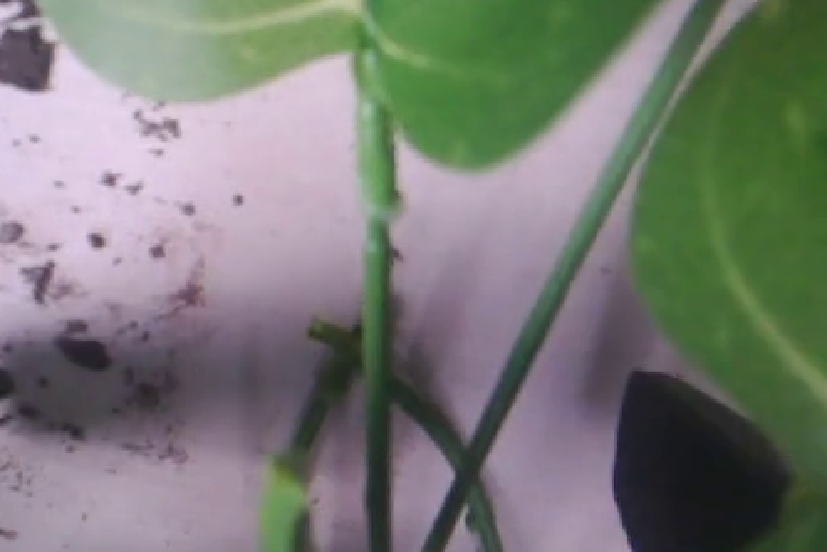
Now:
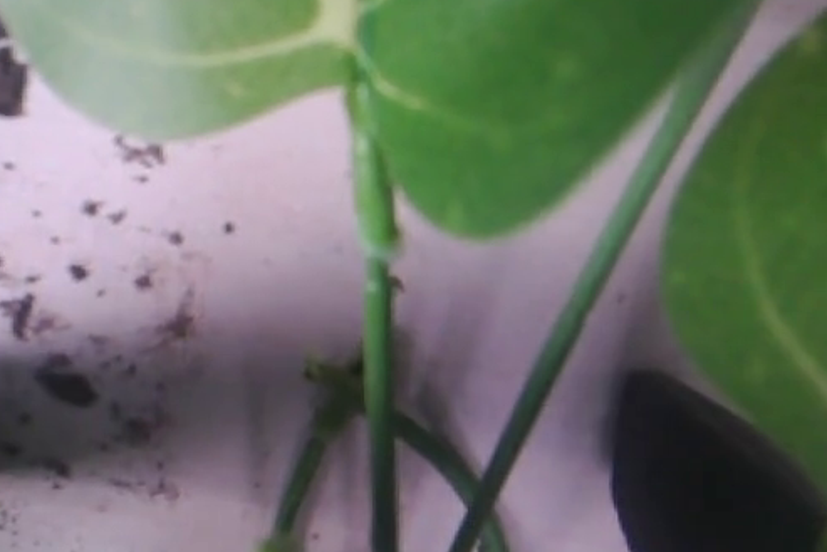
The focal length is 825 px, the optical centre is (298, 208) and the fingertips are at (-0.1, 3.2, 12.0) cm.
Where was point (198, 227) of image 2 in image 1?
[210, 199]
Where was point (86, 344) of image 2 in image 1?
[102, 311]
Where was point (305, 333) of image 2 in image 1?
[308, 303]
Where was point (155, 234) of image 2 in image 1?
[169, 204]
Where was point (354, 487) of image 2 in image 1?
[349, 453]
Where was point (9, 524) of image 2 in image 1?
[24, 485]
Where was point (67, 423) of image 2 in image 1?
[83, 387]
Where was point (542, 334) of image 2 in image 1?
[531, 302]
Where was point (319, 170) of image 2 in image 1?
[325, 144]
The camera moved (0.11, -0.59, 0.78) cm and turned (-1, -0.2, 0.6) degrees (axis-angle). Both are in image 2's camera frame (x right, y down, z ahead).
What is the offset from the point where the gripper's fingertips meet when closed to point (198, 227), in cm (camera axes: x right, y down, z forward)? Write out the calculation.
Match in image 1: (210, 199)
Lens distortion: small
With the camera's turn undone = (210, 199) rotated by (1, 0.2, -0.6) degrees = (213, 186)
Shift in y = 186 − 227 = -41 px
Pixels from centre = 186 − 208 = -22 px
Depth = (focal length × move down − pixels from centre × move ahead) ÷ shift = (825 × (-0.59) − (-22) × 0.78) ÷ (-41) = (-486.75 − (-17.16)) ÷ (-41) = -469.59 ÷ (-41) = 11.5 cm
Right of the camera = (x − centre x) × depth ÷ focal length = (198 − 298) × 11.5 ÷ 825 = -1.4 cm
Down from the camera = (y − centre y) × depth ÷ focal length = (227 − 208) × 11.5 ÷ 825 = 0.3 cm
Offset = (right, down, depth) − fingertips = (-1.4, 0.3, 11.5) − (-0.1, 3.2, 12.0) = (-1.3, -2.9, -0.5) cm
Between the fingers? no
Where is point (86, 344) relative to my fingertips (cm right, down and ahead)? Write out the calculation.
Match in image 1: (102, 311)
Lens distortion: small
With the camera's turn undone = (102, 311) rotated by (1, 0.2, -0.6) degrees = (106, 298)
Shift in y = 298 − 344 = -46 px
Pixels from centre = 298 − 208 = 90 px
Depth = (focal length × move down − pixels from centre × move ahead) ÷ shift = (825 × (-0.59) − 90 × 0.78) ÷ (-46) = (-486.75 − 70.2) ÷ (-46) = -556.95 ÷ (-46) = 12.1 cm
Right of the camera = (x − centre x) × depth ÷ focal length = (86 − 298) × 12.1 ÷ 825 = -3.1 cm
Down from the camera = (y − centre y) × depth ÷ focal length = (344 − 208) × 12.1 ÷ 825 = 2.0 cm
Offset = (right, down, depth) − fingertips = (-3.1, 2.0, 12.1) − (-0.1, 3.2, 12.0) = (-3.0, -1.2, 0.1) cm
Between the fingers? maybe
